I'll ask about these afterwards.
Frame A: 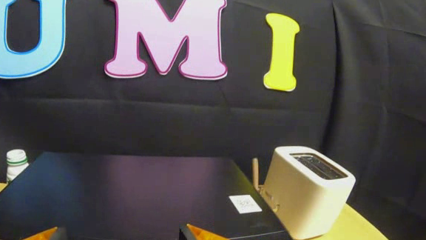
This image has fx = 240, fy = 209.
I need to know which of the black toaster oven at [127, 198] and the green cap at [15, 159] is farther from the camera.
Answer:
green cap
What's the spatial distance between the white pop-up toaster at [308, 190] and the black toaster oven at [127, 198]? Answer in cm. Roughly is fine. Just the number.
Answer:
36
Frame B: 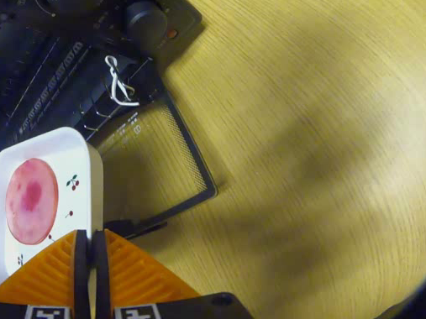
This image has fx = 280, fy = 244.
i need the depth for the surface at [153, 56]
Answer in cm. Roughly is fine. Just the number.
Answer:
23
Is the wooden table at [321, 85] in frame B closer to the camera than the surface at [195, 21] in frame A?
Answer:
yep
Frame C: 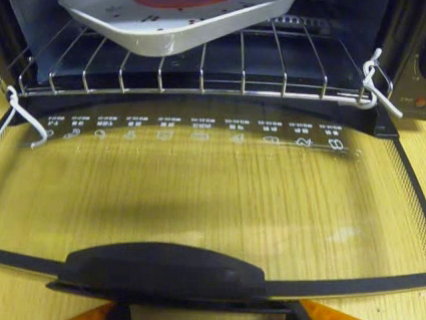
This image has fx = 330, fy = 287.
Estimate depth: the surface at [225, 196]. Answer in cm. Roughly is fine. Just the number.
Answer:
19
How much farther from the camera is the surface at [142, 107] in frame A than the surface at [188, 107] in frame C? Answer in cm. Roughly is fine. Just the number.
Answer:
42
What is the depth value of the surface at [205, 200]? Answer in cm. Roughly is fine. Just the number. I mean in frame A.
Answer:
26
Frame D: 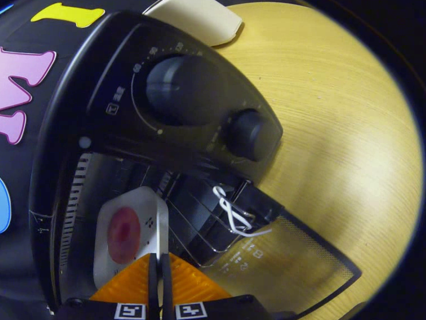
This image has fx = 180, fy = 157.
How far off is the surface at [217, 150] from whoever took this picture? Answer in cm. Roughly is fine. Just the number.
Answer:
11
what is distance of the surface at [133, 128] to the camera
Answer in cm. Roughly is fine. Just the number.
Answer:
7
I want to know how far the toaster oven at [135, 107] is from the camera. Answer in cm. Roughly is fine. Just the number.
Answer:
7
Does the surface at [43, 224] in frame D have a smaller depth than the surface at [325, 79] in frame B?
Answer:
yep
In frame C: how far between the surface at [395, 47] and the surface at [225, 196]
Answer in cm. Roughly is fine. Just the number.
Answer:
15
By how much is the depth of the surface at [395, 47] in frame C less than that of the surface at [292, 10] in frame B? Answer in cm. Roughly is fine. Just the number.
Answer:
4
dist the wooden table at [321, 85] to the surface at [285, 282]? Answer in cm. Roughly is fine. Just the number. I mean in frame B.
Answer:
19
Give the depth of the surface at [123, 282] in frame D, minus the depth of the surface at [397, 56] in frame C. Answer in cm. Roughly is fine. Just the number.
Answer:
-10
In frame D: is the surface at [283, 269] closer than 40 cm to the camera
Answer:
yep
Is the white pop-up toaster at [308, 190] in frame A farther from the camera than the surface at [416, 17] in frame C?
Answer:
yep
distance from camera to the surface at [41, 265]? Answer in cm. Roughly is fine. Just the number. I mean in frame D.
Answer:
6
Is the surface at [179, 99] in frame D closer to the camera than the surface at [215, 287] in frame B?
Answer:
yep
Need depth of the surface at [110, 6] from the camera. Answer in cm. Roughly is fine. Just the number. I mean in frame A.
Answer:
56
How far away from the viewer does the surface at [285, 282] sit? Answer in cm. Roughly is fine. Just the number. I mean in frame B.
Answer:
23
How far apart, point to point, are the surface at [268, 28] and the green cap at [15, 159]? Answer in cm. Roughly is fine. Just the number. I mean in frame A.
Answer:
86
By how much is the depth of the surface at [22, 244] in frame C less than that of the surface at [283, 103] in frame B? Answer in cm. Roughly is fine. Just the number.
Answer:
5
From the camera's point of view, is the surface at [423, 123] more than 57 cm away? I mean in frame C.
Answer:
nope
